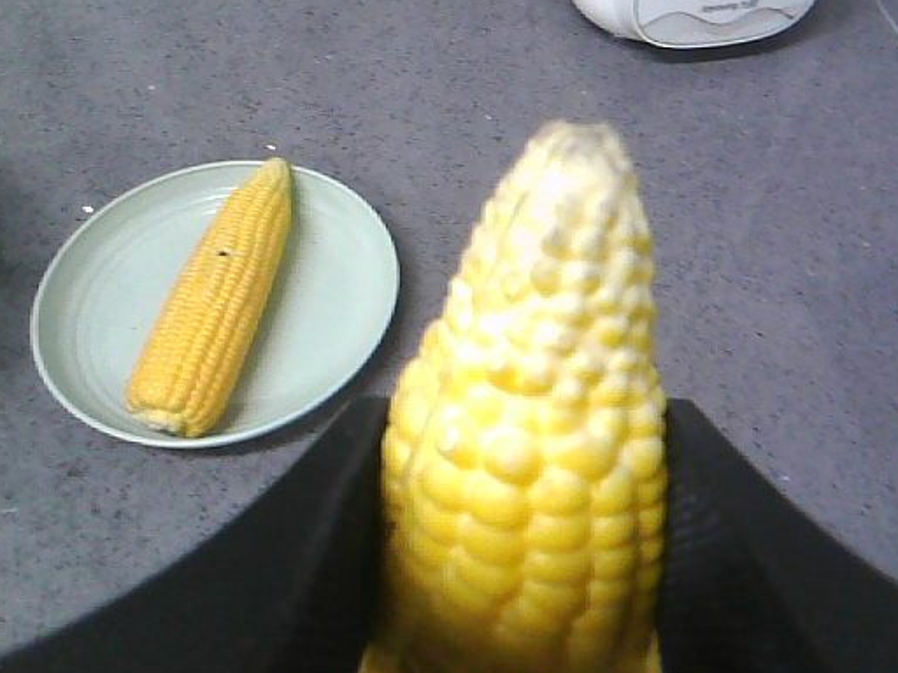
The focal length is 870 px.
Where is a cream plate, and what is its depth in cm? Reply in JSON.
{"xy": [109, 281], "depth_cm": 51.8}
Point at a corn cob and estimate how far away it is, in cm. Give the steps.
Pixel: (186, 370)
Edges: (180, 278), (261, 311)
Size in the image = √((261 − 180)² + (311 − 278)²) = 87 px
True size ≈ 4.6 cm
Distance from the camera = focal length × true size ÷ size in the image = 870 × 4.6 ÷ 87 = 46.0 cm
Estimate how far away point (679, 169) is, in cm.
61.1
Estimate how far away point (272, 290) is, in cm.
51.5
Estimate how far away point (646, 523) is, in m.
0.104
